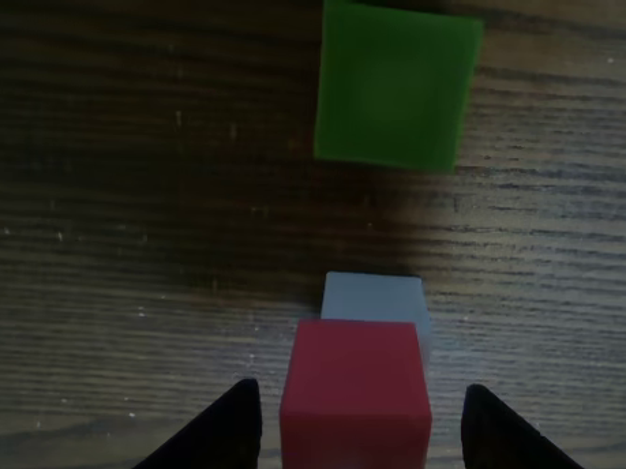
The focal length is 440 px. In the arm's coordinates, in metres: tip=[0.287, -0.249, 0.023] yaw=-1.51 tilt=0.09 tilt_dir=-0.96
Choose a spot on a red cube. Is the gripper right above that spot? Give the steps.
Red cube: at (355, 389)
Going straight down, the gripper lands at: (356, 410)
Offset right in the picture ≈ -0.001 m
Offset up in the picture ≈ 0.017 m
Picture right, in the arm's axes = (cos(yaw), sin(yaw)) = (cos(-1.51), sin(-1.51)) = (0.061, -0.998)
Picture up, in the arm's axes = (-sin(yaw), cos(yaw)) = (0.998, 0.061)
Move = offset right * picture right + offset up * picture up = -0.001 * (0.061, -0.998) + 0.017 * (0.998, 0.061) = (0.017, 0.002) m
New position = tip + move = (0.287, -0.249) + (0.017, 0.002) = (0.304, -0.247) m
Length of the move = sqrt(0.017^2 + 0.002^2) = 0.017 m
Lined up (within 0.02 m)? 0.017 < 0.02, so yes
